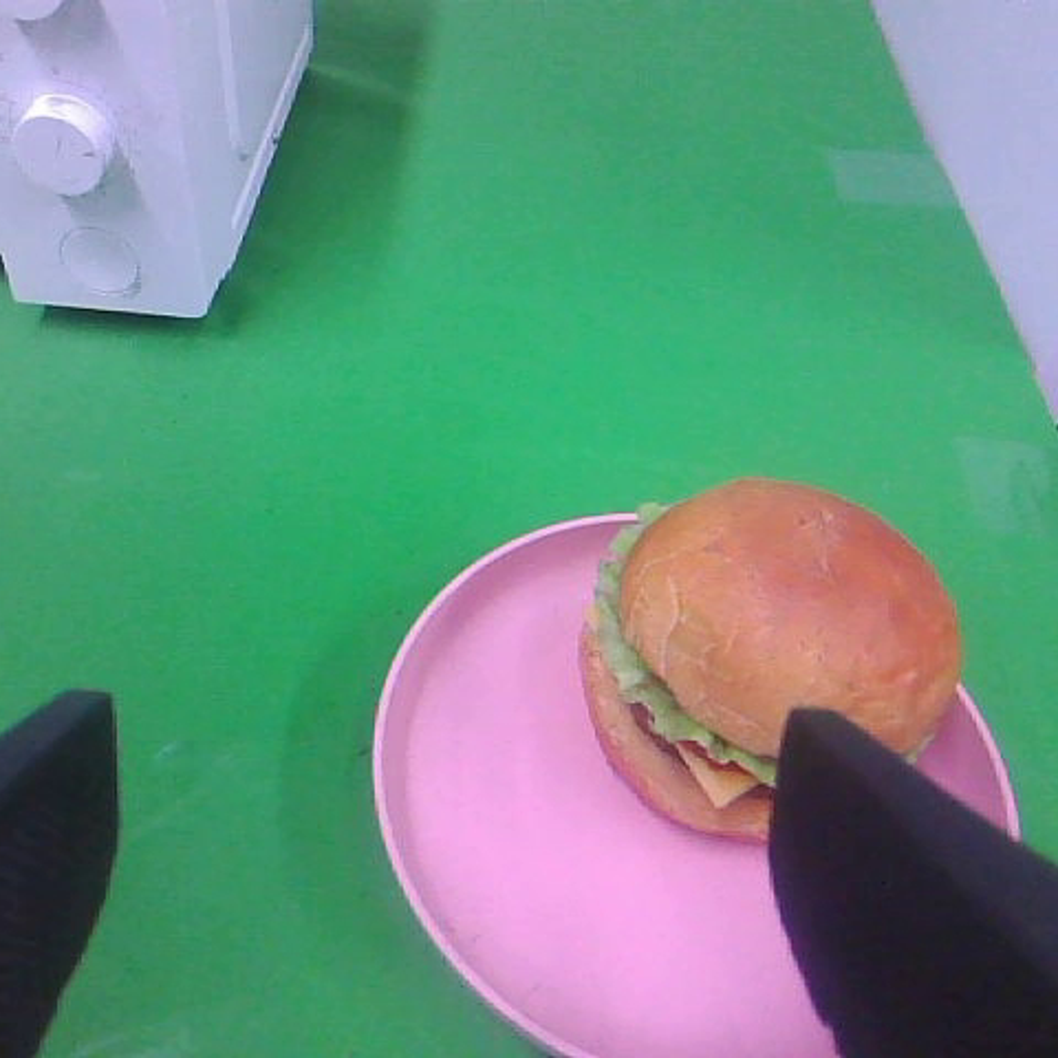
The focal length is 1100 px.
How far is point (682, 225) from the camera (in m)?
0.607
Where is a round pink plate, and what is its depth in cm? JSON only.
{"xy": [503, 838], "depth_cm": 36.8}
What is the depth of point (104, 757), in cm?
10.8
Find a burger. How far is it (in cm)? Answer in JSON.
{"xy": [774, 646], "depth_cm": 31.1}
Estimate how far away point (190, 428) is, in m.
0.490
